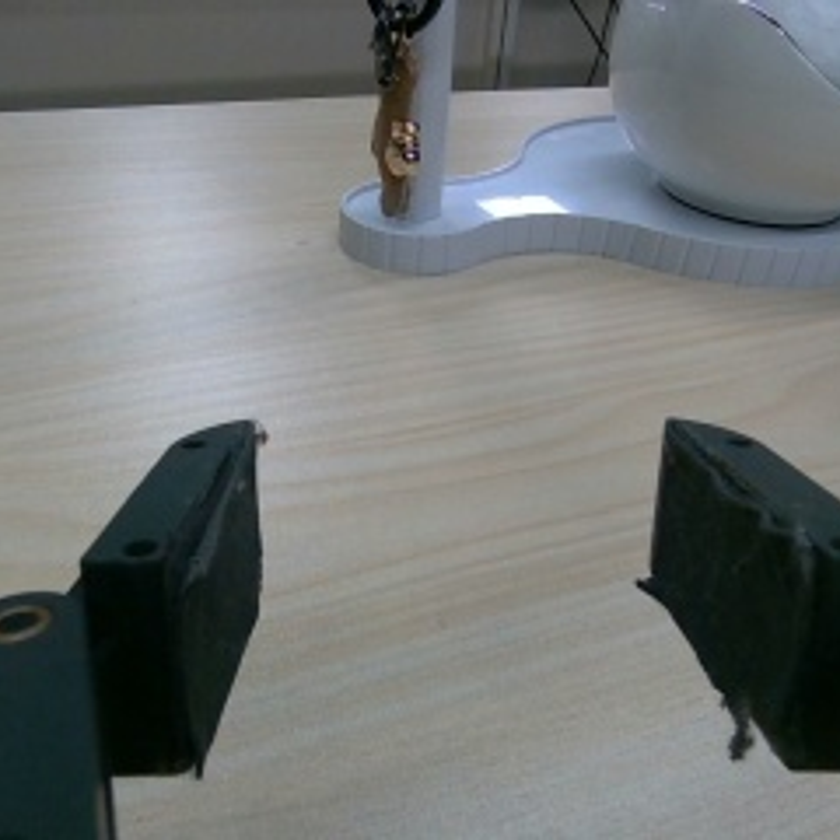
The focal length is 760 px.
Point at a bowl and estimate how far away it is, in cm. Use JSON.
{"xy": [771, 148], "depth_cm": 25.7}
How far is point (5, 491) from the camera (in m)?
0.177
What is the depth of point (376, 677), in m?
0.143
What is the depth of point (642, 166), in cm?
34.1
